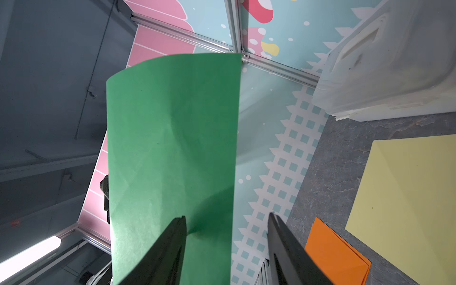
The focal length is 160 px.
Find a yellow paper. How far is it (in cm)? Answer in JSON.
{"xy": [402, 215], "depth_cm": 24.6}
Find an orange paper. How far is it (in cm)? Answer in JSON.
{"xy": [338, 259], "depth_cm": 33.0}
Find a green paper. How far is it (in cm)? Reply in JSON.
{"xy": [173, 97], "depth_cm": 9.8}
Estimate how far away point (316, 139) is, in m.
0.666
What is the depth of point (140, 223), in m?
0.107
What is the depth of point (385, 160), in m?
0.309
